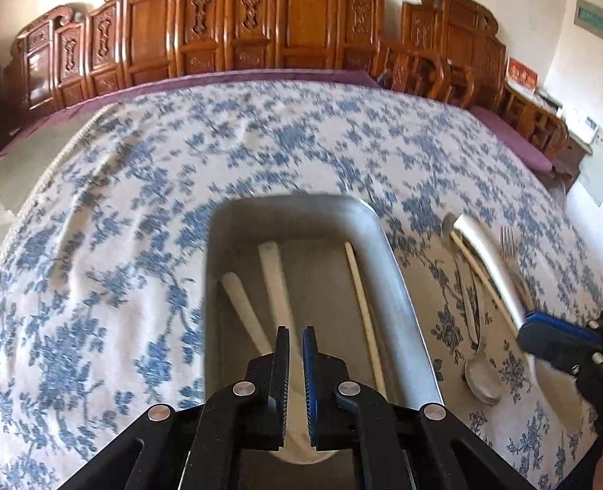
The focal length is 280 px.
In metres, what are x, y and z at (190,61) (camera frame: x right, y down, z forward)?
(-0.480, -0.829, 0.951)

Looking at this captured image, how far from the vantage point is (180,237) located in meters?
0.239

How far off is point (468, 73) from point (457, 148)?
0.509 m

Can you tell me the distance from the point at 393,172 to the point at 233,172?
202 millimetres

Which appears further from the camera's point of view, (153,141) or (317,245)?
(153,141)

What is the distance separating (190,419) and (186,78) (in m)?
1.251

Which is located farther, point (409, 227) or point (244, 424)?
point (409, 227)

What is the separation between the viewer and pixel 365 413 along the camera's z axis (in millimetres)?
64

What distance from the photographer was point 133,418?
133mm

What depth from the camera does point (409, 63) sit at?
30.94 inches

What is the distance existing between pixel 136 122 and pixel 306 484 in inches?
22.21

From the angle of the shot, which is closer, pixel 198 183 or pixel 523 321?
pixel 523 321

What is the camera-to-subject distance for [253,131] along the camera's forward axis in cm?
37.8

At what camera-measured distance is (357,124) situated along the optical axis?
42.9 cm

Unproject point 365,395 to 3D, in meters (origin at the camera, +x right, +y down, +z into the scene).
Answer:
(0.020, 0.045, 0.072)

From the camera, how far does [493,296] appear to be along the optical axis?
22.3 centimetres

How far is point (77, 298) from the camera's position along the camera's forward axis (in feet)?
0.603
